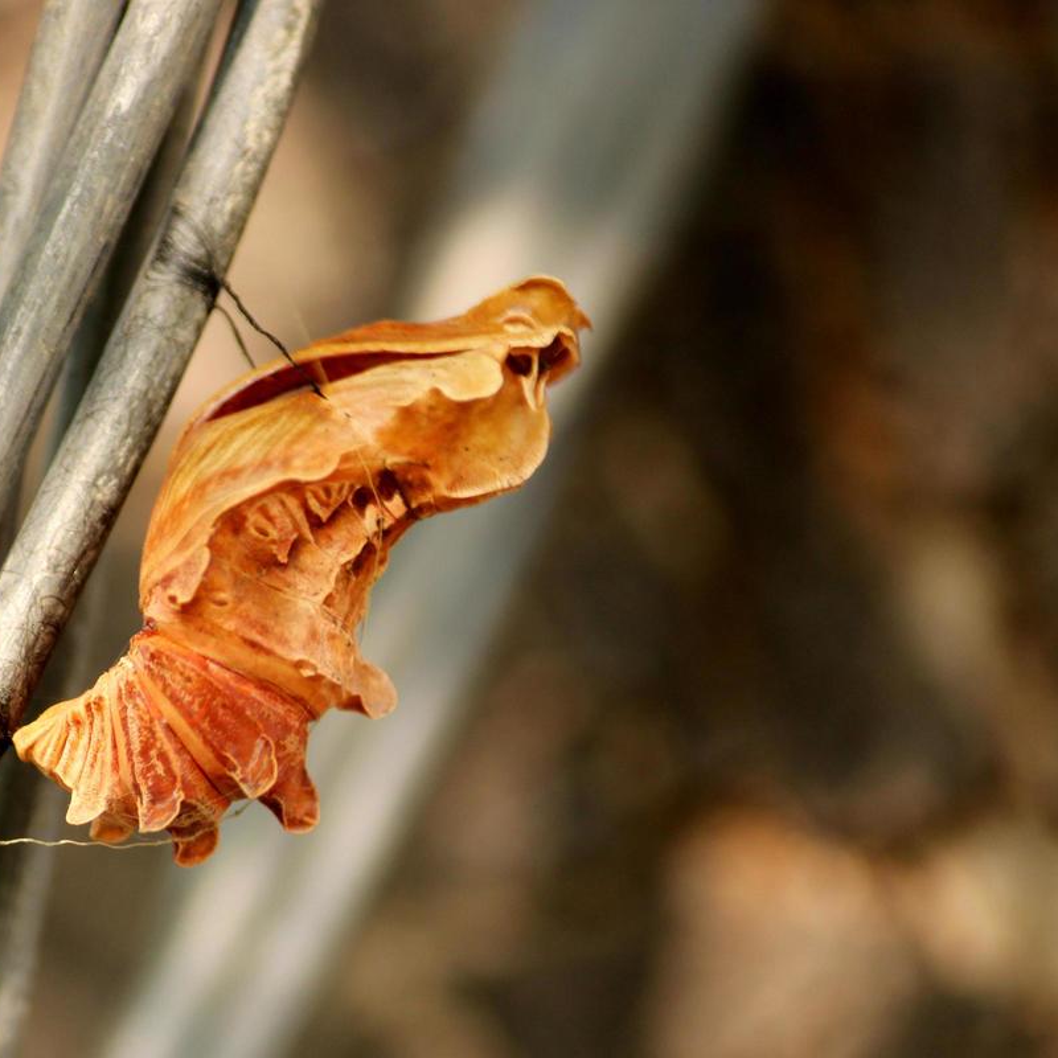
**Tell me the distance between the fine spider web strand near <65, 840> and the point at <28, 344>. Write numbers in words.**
One inch

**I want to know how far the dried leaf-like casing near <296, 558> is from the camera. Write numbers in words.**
Four inches

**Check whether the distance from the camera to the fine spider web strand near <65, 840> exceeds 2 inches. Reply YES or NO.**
YES

